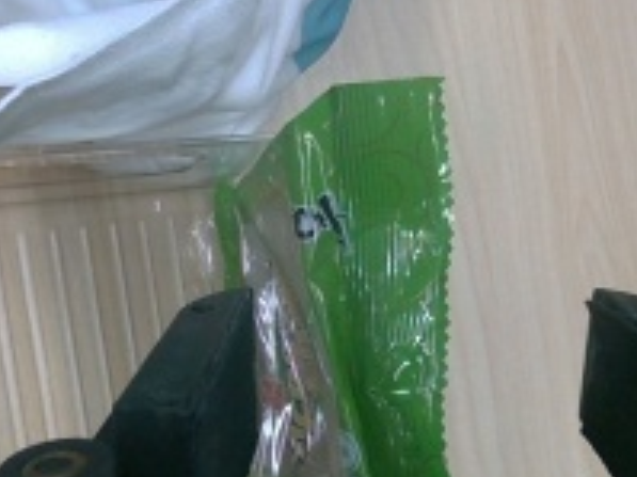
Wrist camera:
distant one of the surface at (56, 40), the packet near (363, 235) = The surface at (56, 40).
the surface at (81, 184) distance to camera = 26.0 centimetres.
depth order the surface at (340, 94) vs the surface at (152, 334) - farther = The surface at (152, 334).
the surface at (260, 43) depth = 20.1 centimetres.
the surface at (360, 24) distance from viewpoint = 29.6 centimetres.
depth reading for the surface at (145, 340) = 26.1 centimetres.
